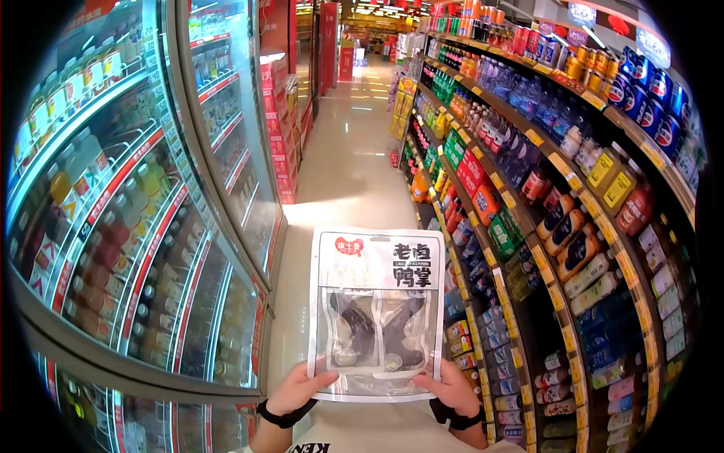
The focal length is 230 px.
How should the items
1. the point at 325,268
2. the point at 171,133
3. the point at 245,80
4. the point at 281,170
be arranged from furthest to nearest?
the point at 281,170, the point at 245,80, the point at 171,133, the point at 325,268

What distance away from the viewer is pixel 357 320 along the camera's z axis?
0.962ft

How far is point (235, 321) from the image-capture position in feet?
3.625

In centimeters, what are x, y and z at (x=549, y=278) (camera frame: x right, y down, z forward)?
(61.6, 18.2, 55.2)

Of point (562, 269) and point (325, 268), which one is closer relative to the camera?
point (325, 268)

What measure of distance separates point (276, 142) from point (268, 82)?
483mm

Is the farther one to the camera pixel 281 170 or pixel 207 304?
pixel 281 170

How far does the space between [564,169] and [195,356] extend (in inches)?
59.17

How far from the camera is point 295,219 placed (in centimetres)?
192.4

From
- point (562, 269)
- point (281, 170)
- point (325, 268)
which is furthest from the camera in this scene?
point (281, 170)

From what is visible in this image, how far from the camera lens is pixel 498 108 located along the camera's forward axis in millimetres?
796

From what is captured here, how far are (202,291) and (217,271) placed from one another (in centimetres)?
19.8

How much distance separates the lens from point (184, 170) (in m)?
0.545

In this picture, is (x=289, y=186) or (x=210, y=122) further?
(x=289, y=186)

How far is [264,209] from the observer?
1.617 meters

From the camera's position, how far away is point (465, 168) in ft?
3.893

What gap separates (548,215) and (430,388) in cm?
79.0

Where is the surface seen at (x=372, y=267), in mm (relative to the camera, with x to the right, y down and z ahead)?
(16, 63, 317)

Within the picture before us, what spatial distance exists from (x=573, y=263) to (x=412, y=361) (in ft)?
2.010

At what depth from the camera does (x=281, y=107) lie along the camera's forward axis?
142.9 centimetres

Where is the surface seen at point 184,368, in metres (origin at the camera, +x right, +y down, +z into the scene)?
(-0.656, 0.544, 0.534)

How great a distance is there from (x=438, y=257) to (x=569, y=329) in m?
0.584

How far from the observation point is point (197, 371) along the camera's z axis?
2.129 feet
